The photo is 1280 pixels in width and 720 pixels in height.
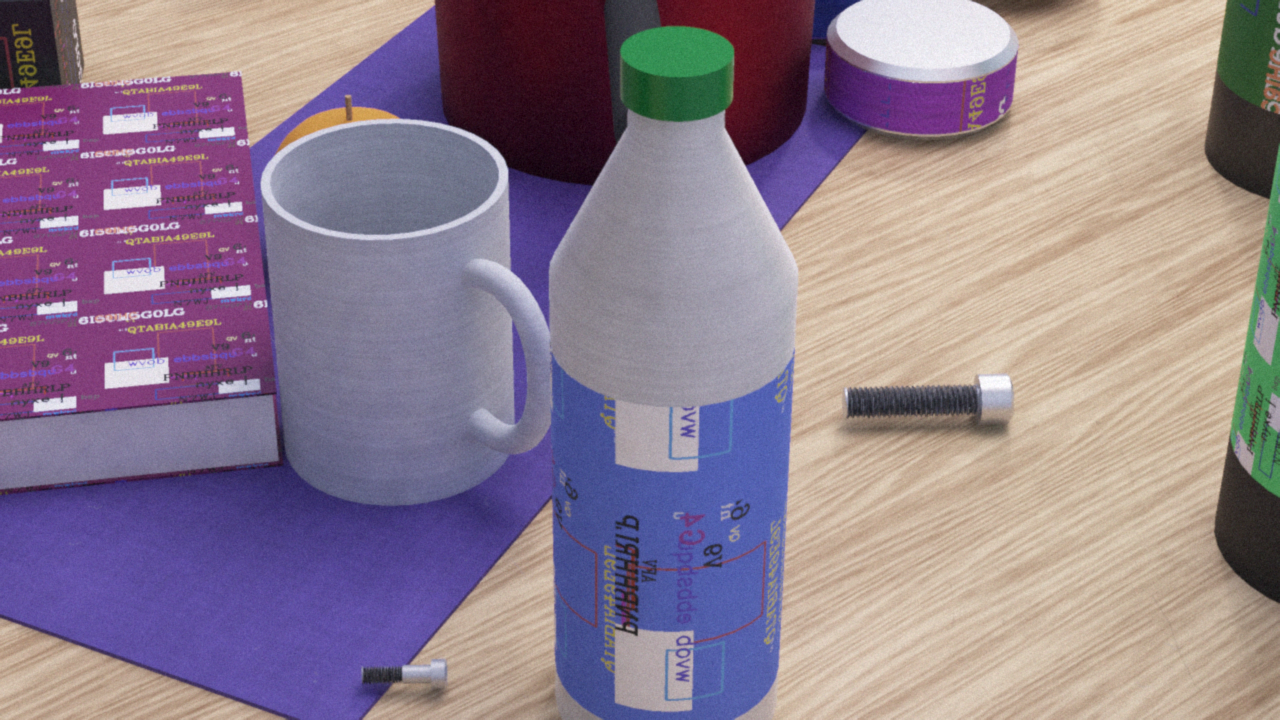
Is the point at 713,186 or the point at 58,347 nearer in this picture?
the point at 713,186

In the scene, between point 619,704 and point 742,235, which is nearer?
point 742,235

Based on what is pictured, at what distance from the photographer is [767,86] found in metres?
1.027

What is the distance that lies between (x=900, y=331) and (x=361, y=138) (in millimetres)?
228

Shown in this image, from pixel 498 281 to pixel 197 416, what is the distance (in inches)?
5.06

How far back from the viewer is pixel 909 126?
1.054 meters

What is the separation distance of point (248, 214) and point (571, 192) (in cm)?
14.8

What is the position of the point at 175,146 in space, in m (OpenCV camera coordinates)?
(-0.190, -0.087, 0.986)

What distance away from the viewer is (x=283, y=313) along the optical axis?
815 mm

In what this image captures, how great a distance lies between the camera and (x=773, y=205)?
1013 mm

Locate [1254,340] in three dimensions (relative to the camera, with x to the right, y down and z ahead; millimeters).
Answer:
(198, -6, 777)

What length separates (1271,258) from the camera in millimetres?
758

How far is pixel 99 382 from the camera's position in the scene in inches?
33.19

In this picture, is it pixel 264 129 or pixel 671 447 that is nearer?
pixel 671 447

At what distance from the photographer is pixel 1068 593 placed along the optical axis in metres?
0.803

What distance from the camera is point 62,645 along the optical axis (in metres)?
0.777

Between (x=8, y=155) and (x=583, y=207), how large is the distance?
0.399 meters
